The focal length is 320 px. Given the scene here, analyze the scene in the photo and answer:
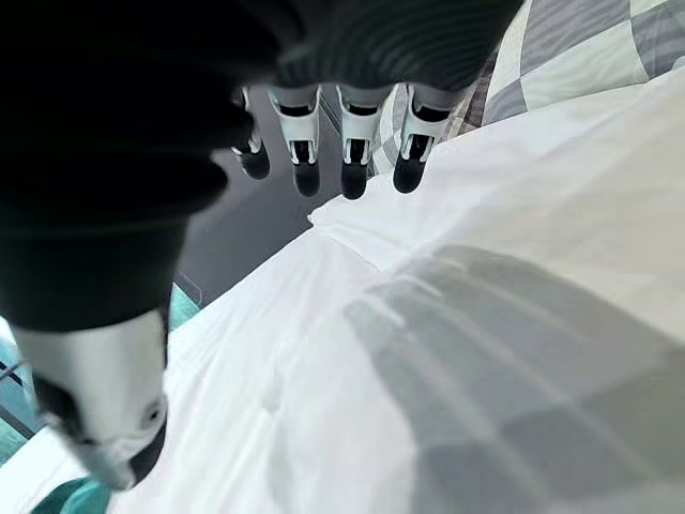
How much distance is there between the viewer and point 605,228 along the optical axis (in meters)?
0.18

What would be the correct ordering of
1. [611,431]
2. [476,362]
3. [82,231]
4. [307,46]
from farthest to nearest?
1. [476,362]
2. [611,431]
3. [307,46]
4. [82,231]

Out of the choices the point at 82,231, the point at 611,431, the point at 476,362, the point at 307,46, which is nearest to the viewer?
the point at 82,231

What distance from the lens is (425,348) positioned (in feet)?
0.61

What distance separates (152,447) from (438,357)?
5.54 inches

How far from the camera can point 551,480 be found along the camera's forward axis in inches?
4.34

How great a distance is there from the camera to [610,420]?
0.11 metres

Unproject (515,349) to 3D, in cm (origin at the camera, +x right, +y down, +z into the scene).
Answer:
(8.6, 3.8, 15.4)

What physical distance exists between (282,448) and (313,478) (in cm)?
3.7

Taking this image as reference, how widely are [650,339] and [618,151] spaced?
0.478 feet

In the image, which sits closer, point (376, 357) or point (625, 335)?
point (625, 335)

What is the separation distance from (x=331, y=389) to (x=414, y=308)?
0.08 meters

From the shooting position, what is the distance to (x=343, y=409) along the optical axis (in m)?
0.19

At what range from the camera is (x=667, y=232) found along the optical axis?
0.15 meters

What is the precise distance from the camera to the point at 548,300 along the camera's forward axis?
6.42 inches

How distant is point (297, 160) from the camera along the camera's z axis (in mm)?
177

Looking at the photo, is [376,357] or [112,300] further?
[376,357]

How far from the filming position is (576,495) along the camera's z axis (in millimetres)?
103

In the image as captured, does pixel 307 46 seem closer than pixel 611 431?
Yes

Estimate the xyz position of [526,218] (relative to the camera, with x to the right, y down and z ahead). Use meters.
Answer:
(0.127, -0.034, 0.214)

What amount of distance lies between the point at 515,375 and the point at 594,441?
0.04 meters

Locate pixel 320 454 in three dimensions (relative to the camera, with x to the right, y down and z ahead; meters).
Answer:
(-0.007, 0.101, 0.177)
